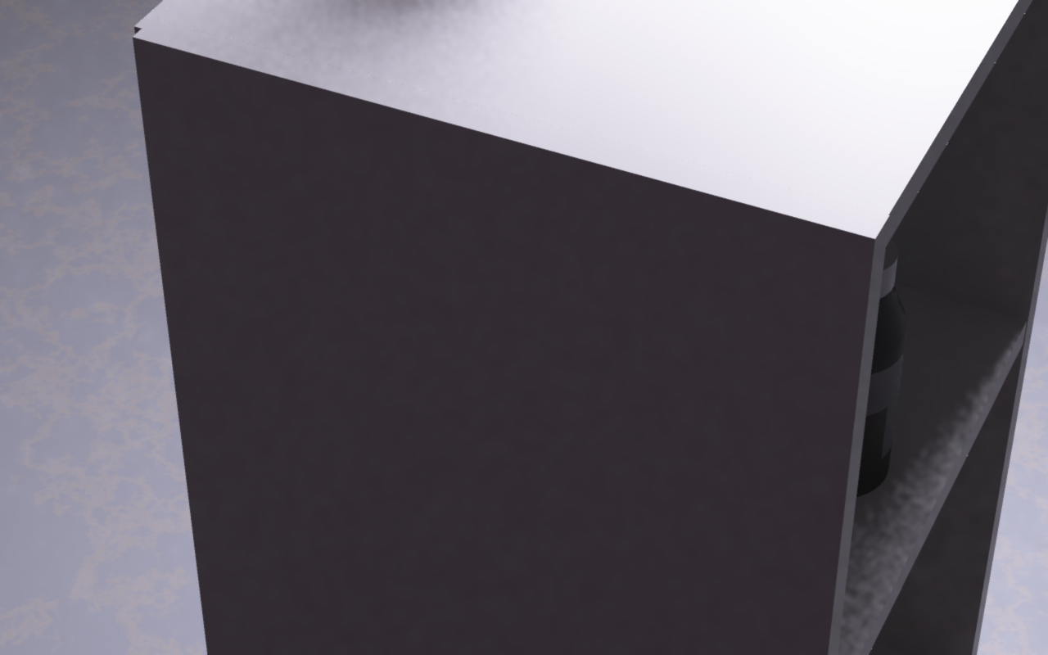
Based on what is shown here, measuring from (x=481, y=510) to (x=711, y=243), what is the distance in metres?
0.16

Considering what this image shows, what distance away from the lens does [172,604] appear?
1514mm

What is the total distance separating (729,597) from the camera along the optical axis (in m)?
0.82

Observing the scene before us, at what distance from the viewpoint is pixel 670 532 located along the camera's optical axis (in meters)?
0.81

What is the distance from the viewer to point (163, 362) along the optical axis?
169.8 cm

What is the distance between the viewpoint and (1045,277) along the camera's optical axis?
5.815ft

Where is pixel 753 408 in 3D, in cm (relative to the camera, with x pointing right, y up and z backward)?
(7.2, -2.5, -76.2)

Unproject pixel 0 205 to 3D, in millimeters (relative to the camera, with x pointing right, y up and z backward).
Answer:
(-399, 93, -1842)

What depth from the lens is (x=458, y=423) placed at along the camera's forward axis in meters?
0.83

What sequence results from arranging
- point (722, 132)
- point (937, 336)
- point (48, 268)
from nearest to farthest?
1. point (722, 132)
2. point (937, 336)
3. point (48, 268)

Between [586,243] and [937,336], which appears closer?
[586,243]

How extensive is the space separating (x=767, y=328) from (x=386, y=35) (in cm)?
16.1

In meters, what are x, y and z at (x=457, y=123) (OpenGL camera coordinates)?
(-0.021, 0.063, -0.749)

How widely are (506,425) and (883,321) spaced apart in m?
0.16

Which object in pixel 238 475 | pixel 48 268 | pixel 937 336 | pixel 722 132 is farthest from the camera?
pixel 48 268

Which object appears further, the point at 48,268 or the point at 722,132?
the point at 48,268

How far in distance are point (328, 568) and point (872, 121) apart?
284 millimetres

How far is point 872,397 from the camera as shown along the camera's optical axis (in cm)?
90.4

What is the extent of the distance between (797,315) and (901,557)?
0.21 metres

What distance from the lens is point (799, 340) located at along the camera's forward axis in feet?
2.42

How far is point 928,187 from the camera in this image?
1003mm

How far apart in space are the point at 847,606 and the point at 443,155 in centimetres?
25.1

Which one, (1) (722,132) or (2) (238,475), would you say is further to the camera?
(2) (238,475)
